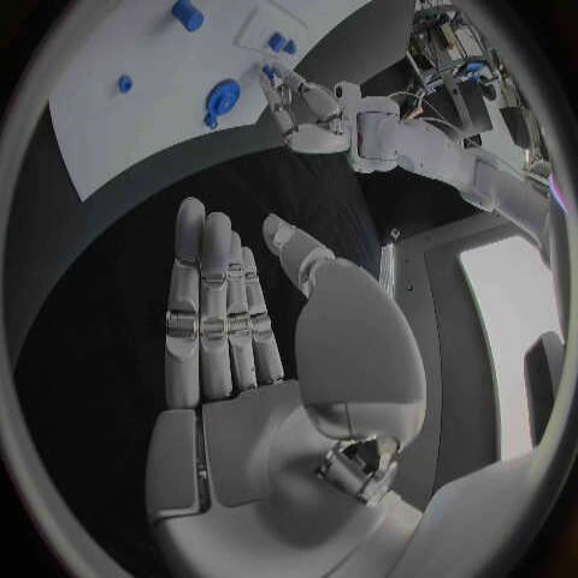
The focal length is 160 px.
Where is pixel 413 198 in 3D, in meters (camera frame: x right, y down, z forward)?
(2.174, -1.218, 2.043)

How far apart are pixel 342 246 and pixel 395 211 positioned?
5.885 ft

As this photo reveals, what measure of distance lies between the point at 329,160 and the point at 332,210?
0.54m

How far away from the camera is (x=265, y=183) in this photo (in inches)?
40.07

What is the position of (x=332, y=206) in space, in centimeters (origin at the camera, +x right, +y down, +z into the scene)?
(49.3, -66.4, 151.4)

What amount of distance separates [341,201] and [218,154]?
1.62 m

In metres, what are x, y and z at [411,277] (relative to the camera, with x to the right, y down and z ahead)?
(1.739, -0.121, 1.816)

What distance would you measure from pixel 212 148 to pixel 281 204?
81.7cm

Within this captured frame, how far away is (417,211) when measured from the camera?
2109 mm

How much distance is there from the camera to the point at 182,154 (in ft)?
0.81

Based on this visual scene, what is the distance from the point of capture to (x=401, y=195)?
2.17 m

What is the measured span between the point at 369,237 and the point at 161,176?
253.2cm

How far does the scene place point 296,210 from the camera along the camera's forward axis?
45.96 inches

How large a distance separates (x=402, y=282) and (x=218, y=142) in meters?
2.41

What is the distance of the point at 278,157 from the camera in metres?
1.11

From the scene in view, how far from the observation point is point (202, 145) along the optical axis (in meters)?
0.27

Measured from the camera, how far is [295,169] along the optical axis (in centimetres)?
119.6

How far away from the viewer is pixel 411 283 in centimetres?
176.5
